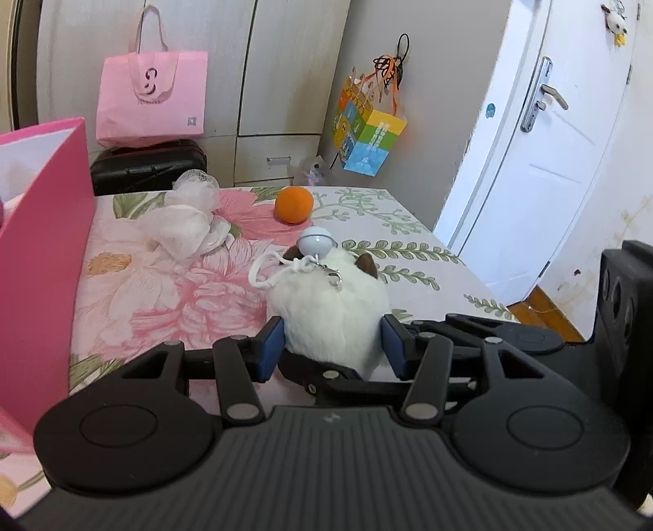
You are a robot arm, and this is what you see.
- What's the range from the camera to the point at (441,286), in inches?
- 12.1 inches
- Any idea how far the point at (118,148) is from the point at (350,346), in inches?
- 35.0 inches
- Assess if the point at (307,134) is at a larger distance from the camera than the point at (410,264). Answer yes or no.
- yes
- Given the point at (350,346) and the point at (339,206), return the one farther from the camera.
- the point at (339,206)
